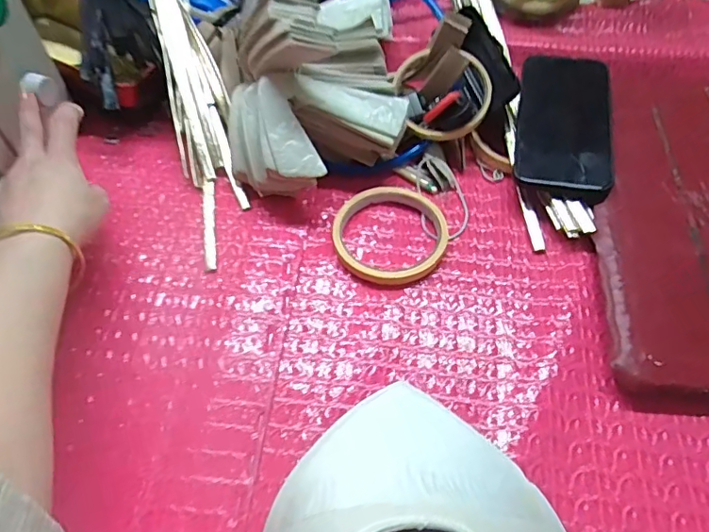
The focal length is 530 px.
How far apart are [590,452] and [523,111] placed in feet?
0.989

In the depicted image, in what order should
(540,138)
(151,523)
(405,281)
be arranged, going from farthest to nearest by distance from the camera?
(540,138) → (405,281) → (151,523)

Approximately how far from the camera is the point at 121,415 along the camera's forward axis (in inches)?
13.40

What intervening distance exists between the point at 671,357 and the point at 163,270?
14.31 inches

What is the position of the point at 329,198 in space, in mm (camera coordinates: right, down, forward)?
(-21, -57, 449)

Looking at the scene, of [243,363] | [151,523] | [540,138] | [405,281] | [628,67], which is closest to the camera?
[151,523]

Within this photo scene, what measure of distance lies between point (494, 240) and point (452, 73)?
15.5cm

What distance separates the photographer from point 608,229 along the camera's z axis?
39.9 cm

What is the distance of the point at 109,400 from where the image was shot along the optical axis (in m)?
0.347

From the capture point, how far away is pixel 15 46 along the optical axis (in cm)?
41.1

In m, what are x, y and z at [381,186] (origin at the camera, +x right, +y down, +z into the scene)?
(0.023, -0.068, 0.450)

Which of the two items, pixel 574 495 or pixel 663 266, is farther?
pixel 663 266

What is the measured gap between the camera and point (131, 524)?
0.301 metres

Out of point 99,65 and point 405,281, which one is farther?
point 99,65

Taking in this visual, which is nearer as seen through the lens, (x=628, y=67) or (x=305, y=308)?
(x=305, y=308)

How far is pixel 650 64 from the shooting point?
51.0 centimetres

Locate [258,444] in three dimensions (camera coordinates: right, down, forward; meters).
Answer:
(-0.059, 0.110, 0.326)

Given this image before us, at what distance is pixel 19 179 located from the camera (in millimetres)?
337

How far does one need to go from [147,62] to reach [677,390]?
49.1cm

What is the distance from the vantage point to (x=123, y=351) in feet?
1.205

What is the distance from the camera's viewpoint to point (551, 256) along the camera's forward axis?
411mm

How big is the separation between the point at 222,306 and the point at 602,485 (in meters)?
0.274

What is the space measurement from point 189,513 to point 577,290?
0.300 metres
